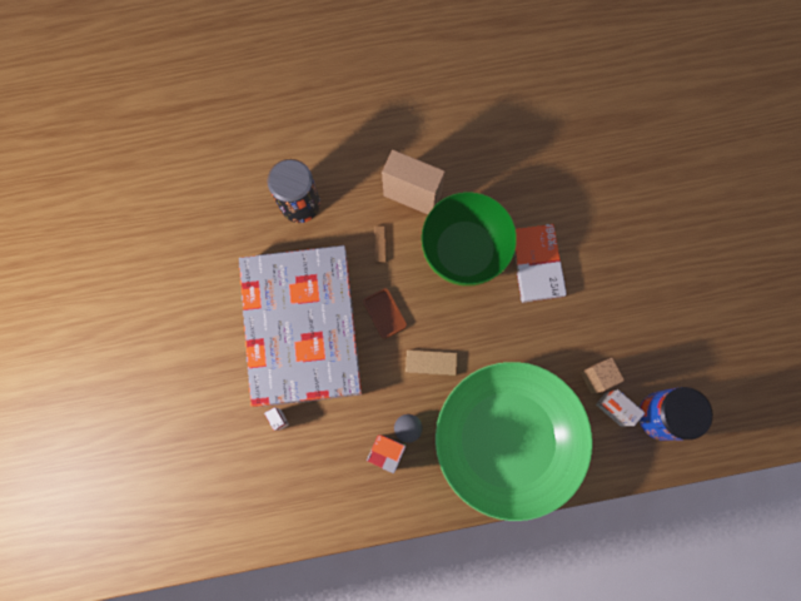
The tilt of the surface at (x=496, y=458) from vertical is 90°.
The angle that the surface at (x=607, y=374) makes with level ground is 0°.
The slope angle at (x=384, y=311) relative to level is 0°.
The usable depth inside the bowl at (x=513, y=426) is 2.1 inches.
